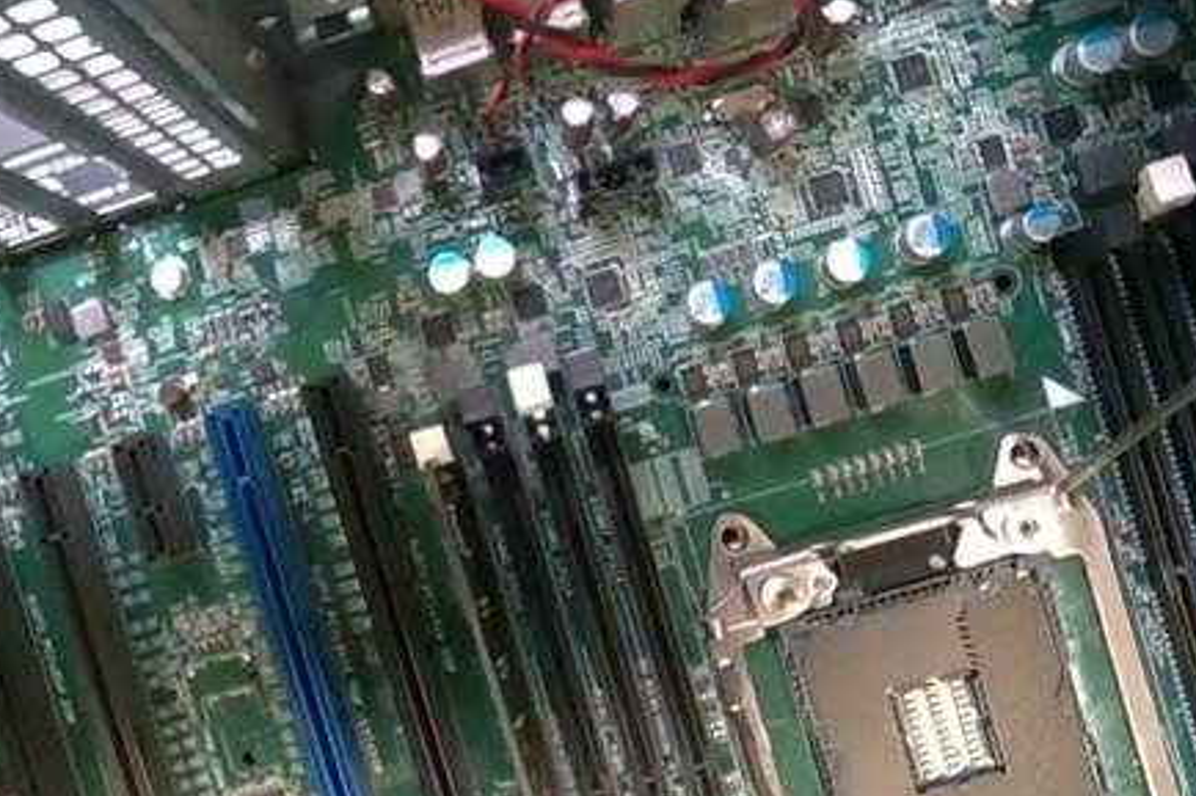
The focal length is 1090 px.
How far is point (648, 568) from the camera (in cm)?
21.0
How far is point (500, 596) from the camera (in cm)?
21.8
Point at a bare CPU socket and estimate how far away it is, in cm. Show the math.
Position in the image: (924, 731)
Endpoints: (822, 769), (1076, 697)
Span in pixels = √((1076 - 822)² + (769 - 697)²) = 264 px
True span ≈ 5.0 cm
Depth = focal length × true span / span in pixels = 1090 × 5.0 / 264 = 20.6 cm
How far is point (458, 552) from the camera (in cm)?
21.9
